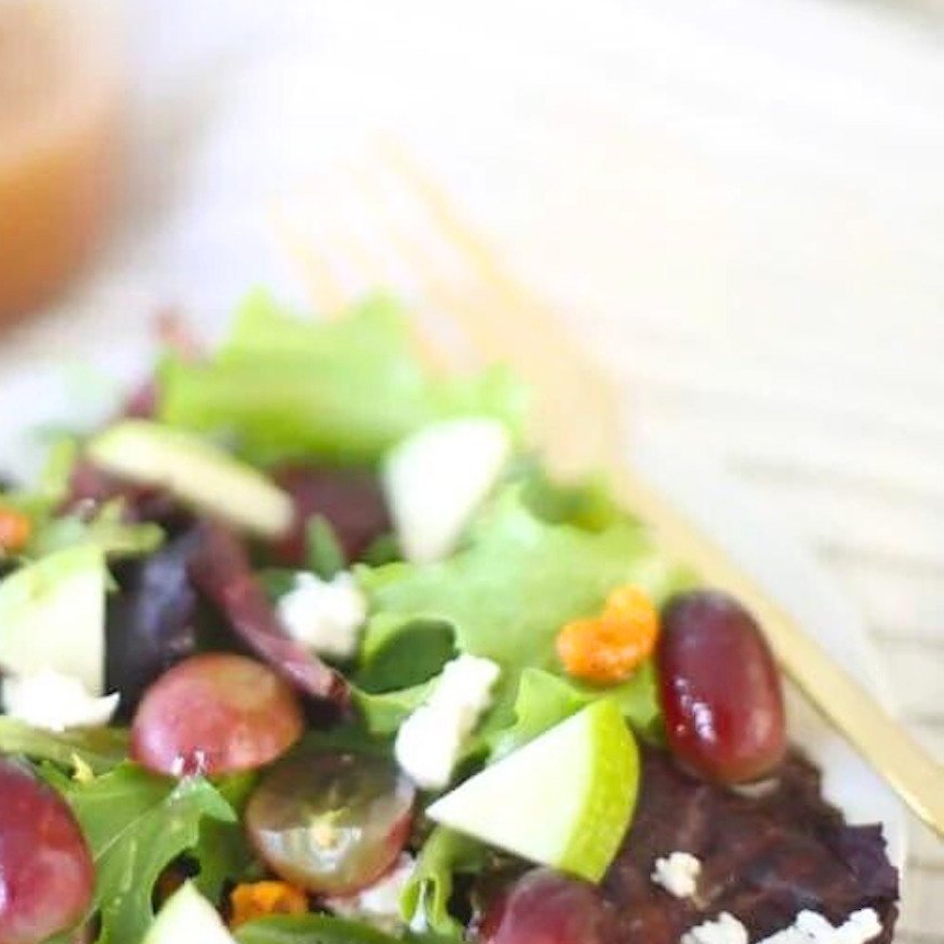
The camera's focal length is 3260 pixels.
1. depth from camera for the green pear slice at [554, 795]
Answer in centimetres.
44.3 centimetres
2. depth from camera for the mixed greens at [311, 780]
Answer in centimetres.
45.6 centimetres
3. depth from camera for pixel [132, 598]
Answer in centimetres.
48.2 centimetres
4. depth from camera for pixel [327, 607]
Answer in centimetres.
48.0 centimetres
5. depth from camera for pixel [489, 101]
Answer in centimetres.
63.8 centimetres
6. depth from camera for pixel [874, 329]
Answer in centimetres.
58.4 centimetres
